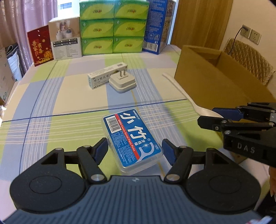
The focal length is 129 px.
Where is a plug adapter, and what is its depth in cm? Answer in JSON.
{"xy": [122, 82], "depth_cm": 33.2}
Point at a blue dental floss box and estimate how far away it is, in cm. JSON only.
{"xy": [132, 139], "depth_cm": 14.4}
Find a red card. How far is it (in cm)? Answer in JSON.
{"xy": [41, 46], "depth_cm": 37.1}
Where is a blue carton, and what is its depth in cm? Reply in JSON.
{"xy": [158, 26], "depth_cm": 45.2}
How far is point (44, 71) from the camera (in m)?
0.39
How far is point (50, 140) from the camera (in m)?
0.23
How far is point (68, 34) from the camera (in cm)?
38.6
